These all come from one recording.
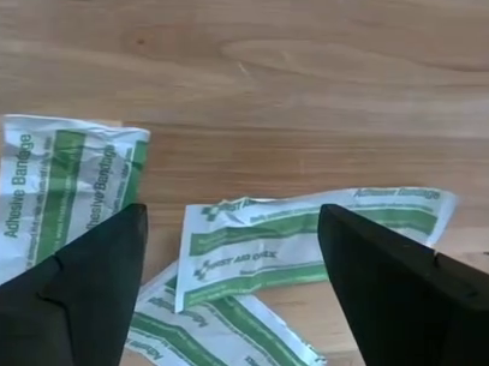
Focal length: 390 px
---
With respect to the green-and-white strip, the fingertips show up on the right side of the frame.
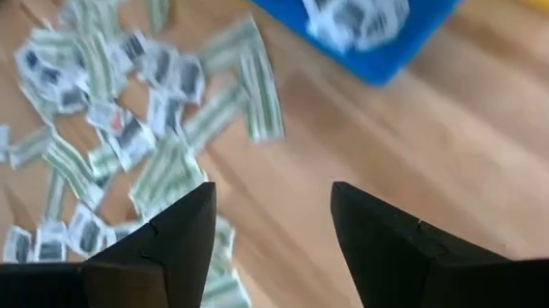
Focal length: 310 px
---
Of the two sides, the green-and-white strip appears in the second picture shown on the left.
